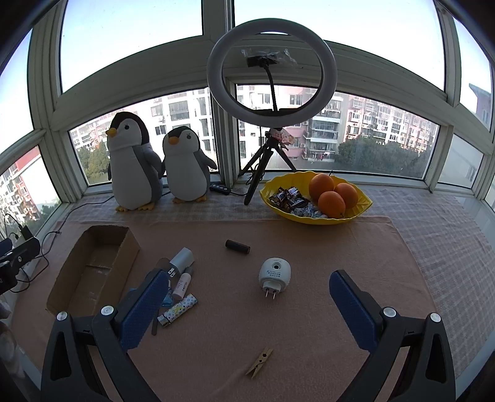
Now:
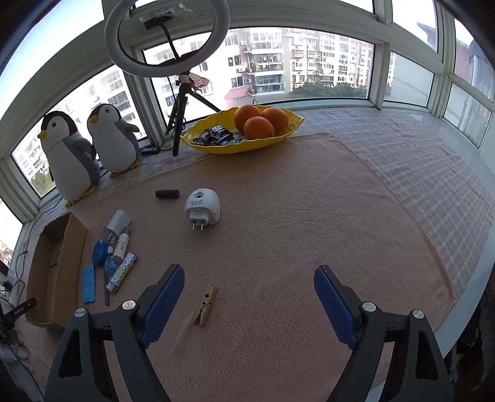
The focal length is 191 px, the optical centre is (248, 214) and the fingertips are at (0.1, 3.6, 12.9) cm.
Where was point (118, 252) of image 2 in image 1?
[179, 291]
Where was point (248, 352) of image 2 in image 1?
out of view
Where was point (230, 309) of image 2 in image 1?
[280, 369]
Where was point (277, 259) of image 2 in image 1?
[327, 335]
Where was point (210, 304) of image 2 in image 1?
[264, 362]
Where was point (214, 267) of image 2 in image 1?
[273, 331]
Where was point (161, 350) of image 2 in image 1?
[203, 389]
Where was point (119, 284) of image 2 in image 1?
[172, 321]
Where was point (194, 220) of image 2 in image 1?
[268, 288]
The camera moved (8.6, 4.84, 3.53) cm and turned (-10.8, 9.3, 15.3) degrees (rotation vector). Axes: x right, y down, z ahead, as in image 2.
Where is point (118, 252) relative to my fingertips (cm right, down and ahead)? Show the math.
Same point in image 1: (179, 291)
Lens distortion: too large to triangulate
Depth ≈ 26.8 cm
Right of the camera ≈ -22.1 cm
Down from the camera ≈ 6.5 cm
From the fingertips = (right, down, depth) − fingertips = (-22.1, 6.5, 26.8) − (0.1, 3.6, 12.9) = (-22.2, 2.9, 13.9) cm
Would the fingertips close on that exact spot? no
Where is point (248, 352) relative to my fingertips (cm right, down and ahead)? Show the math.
Same point in image 1: out of view, so can't triangulate
Depth ≈ 18.6 cm
Right of the camera ≈ 0.0 cm
Down from the camera ≈ 16.8 cm
From the fingertips = (right, down, depth) − fingertips = (0.0, 16.8, 18.6) − (0.1, 3.6, 12.9) = (-0.1, 13.2, 5.7) cm
Would the fingertips close on that exact spot? no
